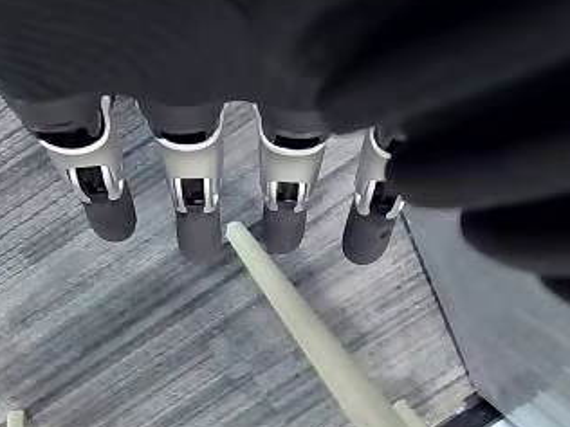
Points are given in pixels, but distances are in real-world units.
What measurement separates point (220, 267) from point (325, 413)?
1.085 feet

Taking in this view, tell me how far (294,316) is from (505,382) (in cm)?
40.7

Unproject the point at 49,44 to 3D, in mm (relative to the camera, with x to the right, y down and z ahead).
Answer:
(-33, -23, 82)

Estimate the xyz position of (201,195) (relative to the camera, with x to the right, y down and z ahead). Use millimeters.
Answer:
(-33, -6, 217)

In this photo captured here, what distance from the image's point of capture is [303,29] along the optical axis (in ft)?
0.229

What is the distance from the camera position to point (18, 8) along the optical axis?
76 millimetres

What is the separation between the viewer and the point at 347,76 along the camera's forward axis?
72mm

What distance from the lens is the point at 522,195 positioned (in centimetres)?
6.7

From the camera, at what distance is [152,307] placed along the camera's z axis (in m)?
0.681

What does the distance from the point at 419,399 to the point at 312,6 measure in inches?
37.04

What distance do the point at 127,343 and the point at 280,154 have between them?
1.827 ft

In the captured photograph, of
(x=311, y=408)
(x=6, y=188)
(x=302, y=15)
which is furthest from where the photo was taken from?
(x=311, y=408)

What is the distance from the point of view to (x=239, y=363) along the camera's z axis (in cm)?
75.3

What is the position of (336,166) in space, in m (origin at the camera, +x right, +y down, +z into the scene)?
(0.064, -0.056, 0.694)

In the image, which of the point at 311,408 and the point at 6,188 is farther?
the point at 311,408

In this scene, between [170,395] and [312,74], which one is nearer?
[312,74]

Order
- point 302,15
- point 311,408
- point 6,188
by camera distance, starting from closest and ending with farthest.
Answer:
point 302,15 < point 6,188 < point 311,408

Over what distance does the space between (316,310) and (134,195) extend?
0.297 meters

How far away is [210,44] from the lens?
0.079m

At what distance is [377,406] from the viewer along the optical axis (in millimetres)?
360

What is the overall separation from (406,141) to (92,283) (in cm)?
62.9

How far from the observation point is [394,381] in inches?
34.23

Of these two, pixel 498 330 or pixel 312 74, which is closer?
pixel 312 74
